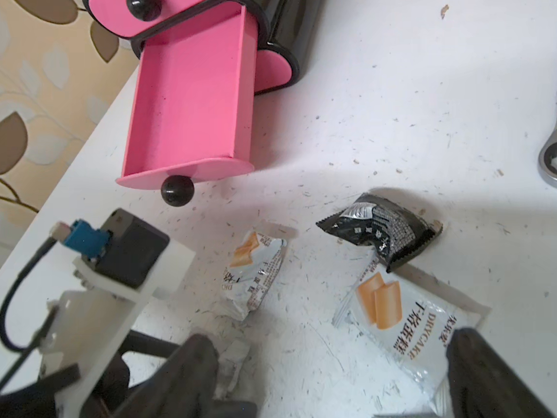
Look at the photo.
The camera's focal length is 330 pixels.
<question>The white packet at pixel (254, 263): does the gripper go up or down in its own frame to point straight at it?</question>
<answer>Down.</answer>
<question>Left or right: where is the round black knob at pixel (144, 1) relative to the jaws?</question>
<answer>Left.</answer>
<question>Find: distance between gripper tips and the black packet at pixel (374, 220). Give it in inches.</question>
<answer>5.5 inches.</answer>
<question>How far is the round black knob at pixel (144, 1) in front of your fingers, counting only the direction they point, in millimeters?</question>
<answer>291 millimeters.</answer>
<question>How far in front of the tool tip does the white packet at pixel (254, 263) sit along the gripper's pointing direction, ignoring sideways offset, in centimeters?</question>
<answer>14.9 centimeters.</answer>
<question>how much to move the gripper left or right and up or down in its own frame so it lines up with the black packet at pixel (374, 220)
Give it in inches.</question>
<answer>Right by 1.3 inches, down by 1.8 inches.</answer>
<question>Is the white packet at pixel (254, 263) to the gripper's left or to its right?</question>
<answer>Left.</answer>
